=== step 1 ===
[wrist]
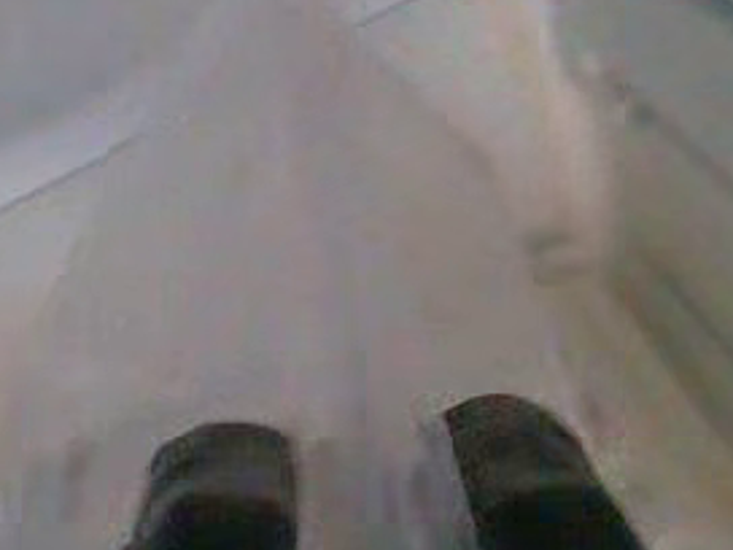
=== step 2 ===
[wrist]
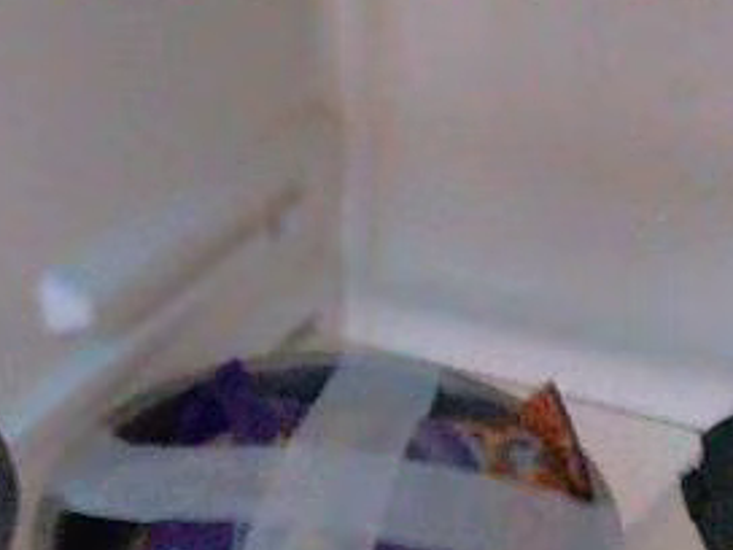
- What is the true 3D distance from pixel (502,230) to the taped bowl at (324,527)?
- 6.9 in.
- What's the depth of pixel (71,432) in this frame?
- 12.6 in.
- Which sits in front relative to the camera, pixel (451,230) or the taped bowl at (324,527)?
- The taped bowl at (324,527).
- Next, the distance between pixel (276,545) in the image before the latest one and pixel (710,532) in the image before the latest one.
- 11.8 in.
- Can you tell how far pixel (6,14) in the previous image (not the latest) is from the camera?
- 12.6 in.
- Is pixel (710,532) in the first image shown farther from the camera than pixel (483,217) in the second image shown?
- No.
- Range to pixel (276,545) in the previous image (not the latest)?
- 2.8 in.
